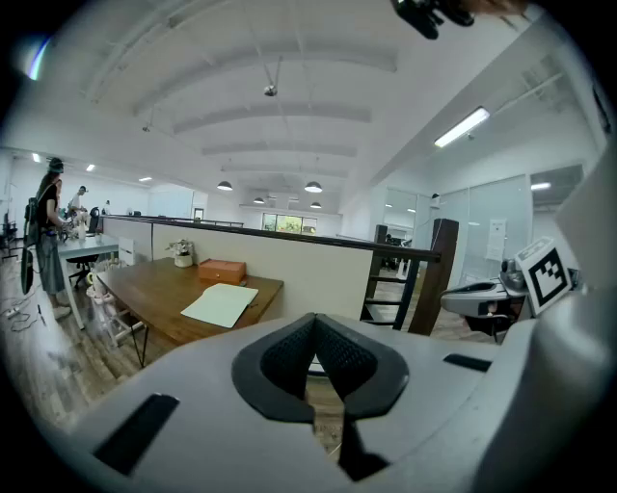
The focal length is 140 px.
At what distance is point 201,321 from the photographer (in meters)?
0.37

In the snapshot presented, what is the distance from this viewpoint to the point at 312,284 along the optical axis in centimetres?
84.9

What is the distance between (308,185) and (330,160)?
3.837ft

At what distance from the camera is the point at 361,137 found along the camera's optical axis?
307.4 centimetres

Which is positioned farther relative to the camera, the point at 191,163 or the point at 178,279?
the point at 191,163

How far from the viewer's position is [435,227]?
0.94 metres

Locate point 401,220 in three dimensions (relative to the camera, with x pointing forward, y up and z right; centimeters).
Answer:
(374.3, 65.0, 256.8)

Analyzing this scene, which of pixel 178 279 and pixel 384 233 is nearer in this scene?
pixel 178 279

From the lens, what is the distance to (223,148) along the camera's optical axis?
3.78m

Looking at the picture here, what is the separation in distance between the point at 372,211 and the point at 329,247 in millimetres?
2971

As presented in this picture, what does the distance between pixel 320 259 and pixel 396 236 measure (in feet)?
12.93

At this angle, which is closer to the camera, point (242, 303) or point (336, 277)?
point (242, 303)

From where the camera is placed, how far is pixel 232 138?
336.7 cm

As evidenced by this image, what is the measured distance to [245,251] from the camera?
84.8 cm

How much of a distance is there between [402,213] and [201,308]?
15.004 ft

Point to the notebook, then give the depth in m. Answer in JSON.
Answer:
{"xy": [220, 304], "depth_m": 0.472}

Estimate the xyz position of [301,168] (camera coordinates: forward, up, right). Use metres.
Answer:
(4.733, 2.613, -0.358)

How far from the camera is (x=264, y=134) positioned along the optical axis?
3.29 m
